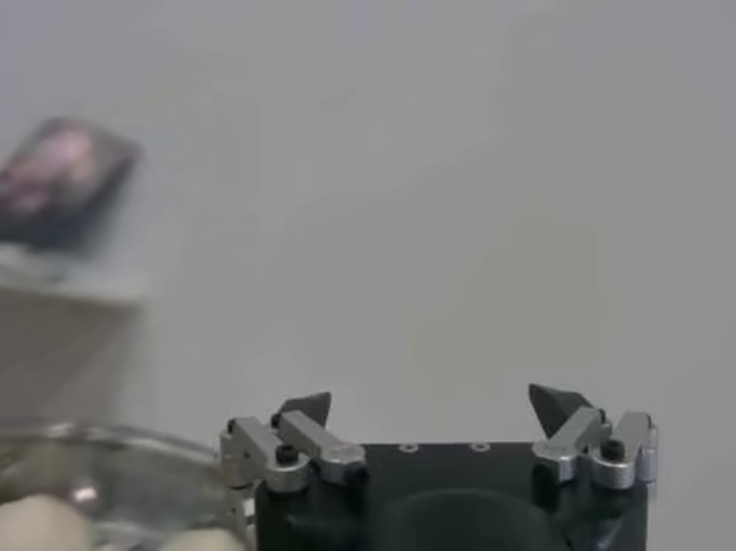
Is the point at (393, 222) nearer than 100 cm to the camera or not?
Yep.
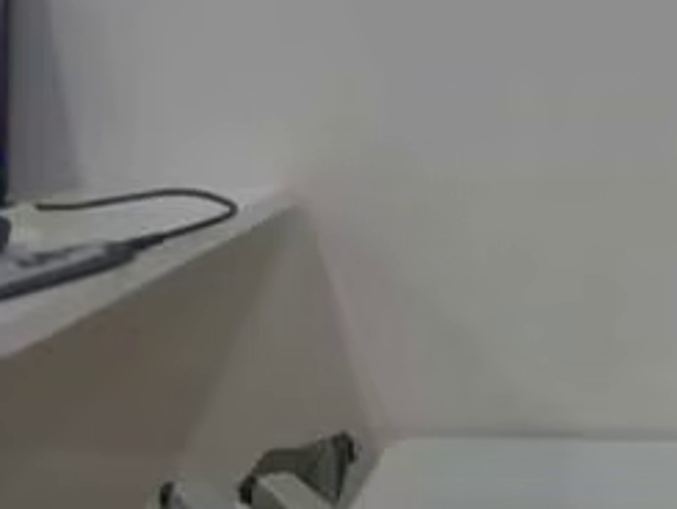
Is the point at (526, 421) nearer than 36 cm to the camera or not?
Nope.
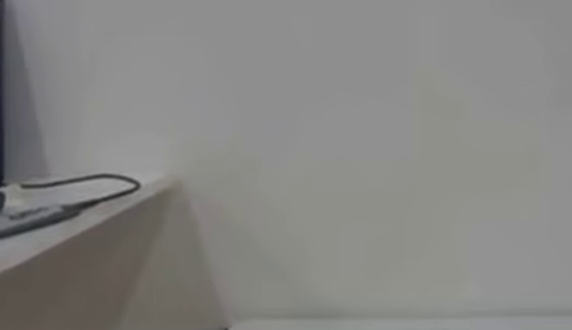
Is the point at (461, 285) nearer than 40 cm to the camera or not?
Nope.
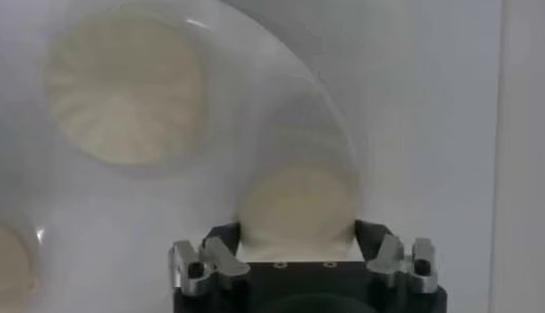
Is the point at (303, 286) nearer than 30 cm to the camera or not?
Yep.
